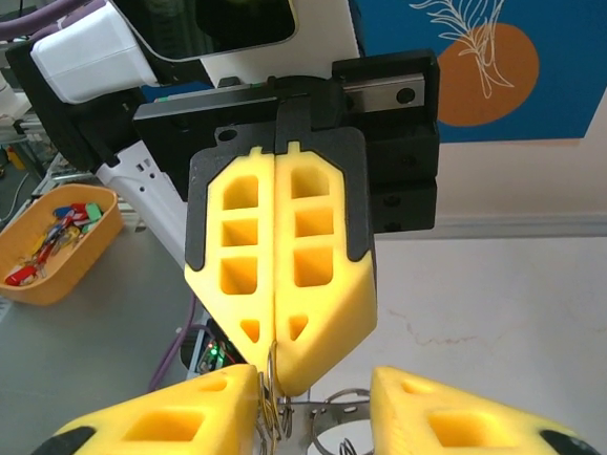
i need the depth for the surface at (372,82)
13.5 centimeters

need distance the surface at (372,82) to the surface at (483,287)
58.2 centimeters

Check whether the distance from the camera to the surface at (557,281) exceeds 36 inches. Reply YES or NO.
NO

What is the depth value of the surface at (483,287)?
63.7 centimeters

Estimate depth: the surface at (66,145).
39.4 centimeters

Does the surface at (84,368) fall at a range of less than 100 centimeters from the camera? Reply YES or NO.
YES

